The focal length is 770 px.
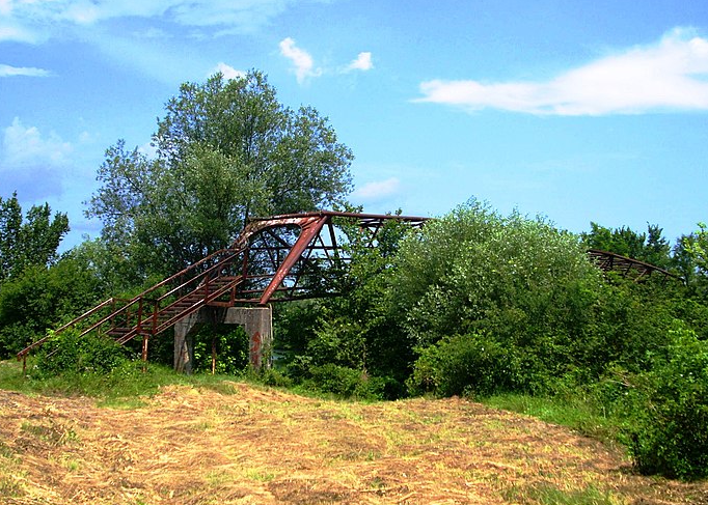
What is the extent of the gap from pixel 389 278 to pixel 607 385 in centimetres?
953

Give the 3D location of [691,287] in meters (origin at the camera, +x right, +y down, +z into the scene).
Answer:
(13.83, 1.44, 31.87)

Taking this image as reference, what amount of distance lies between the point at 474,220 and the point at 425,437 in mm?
12243

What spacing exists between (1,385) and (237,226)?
16.1 metres

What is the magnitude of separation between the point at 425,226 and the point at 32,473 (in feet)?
54.7

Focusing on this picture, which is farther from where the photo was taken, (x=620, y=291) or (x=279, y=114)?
(x=279, y=114)

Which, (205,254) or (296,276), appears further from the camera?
(205,254)

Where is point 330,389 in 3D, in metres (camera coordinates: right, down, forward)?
(-0.67, 3.91, 22.01)

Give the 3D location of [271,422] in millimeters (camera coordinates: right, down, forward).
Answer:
(-1537, 3166, 14306)

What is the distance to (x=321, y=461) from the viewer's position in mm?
10736

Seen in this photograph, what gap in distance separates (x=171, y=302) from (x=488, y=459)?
58.3ft

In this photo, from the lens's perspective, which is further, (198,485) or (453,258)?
(453,258)

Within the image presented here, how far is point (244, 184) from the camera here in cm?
3262

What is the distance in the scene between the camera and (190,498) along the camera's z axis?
359 inches

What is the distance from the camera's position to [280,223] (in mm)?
26553

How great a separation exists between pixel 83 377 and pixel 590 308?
1258cm

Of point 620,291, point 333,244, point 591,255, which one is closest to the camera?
point 620,291

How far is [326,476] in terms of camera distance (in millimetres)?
9721

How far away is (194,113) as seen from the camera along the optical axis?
35.7 m

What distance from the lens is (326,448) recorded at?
38.1 feet

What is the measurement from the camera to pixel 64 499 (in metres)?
8.87

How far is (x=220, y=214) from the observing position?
107 feet

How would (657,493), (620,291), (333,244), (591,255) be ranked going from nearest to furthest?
(657,493) → (620,291) → (333,244) → (591,255)
